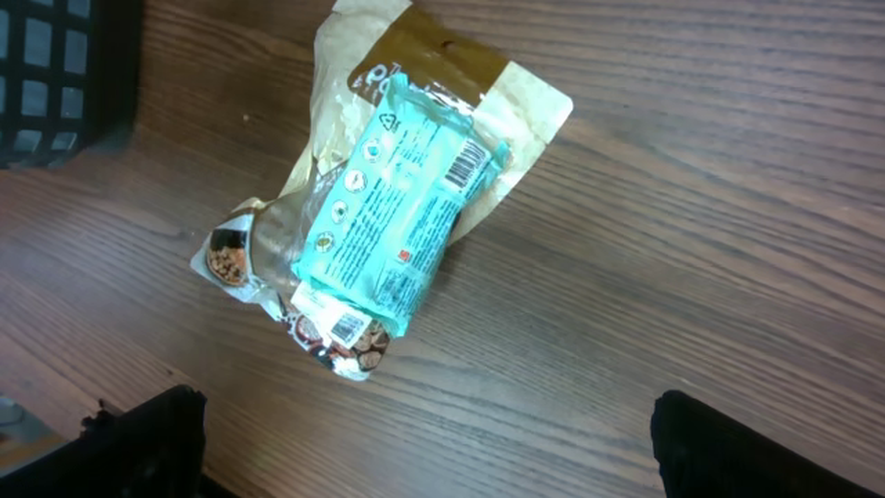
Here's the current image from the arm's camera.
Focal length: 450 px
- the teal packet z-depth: 9.4 inches
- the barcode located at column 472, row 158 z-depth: 9.4 inches
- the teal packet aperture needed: 2.7 inches
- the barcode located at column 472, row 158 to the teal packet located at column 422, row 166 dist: 1.1 inches
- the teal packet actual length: 6.4 inches
